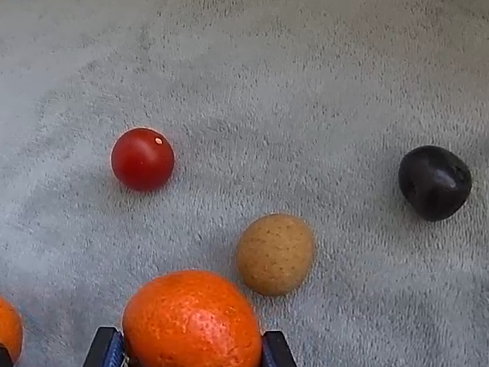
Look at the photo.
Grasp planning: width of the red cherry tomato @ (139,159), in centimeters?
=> ~2.5 cm.
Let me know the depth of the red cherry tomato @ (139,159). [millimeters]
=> ~169 mm.
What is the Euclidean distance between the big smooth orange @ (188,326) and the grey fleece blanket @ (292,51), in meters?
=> ~0.125 m.
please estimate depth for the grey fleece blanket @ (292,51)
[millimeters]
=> ~170 mm.
